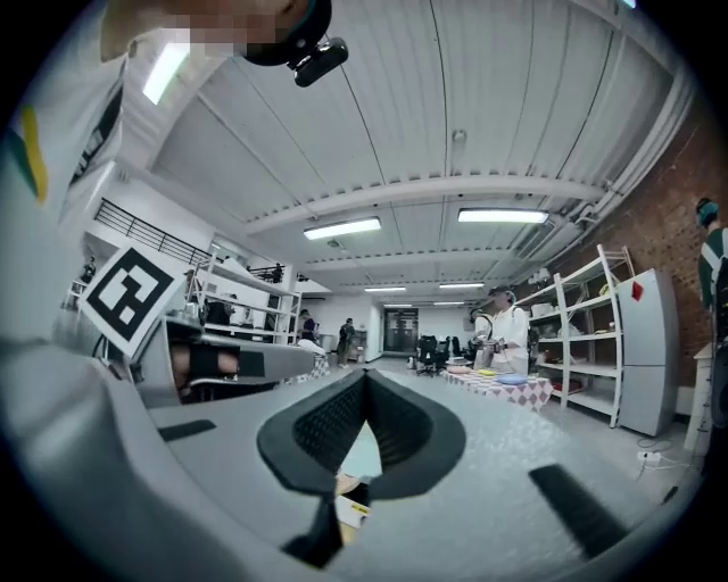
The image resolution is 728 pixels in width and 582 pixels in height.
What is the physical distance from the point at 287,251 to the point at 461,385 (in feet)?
13.817

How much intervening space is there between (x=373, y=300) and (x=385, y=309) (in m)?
0.822

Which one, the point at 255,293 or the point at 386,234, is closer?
the point at 386,234

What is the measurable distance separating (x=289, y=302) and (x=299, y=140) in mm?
3373

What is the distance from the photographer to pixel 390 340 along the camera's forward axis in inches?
256.63

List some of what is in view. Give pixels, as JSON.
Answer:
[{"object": "pan", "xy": [358, 448]}]

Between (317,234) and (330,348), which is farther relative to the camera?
(330,348)

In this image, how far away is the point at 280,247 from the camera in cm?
371.9

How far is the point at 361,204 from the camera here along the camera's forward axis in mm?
2079

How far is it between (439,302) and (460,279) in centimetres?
113.5

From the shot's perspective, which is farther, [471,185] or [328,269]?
[328,269]

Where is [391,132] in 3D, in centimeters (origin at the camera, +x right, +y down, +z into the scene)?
(24.3, -147.1, 128.4)

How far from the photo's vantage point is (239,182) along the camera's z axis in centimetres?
183.0

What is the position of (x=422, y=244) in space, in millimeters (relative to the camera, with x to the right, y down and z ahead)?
(1136, -858, 3303)

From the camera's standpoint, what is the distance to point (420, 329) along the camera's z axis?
6.115 metres

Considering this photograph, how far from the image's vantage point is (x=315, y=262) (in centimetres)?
448.2

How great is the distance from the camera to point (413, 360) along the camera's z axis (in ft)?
17.686

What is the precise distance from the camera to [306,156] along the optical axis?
61.87 inches
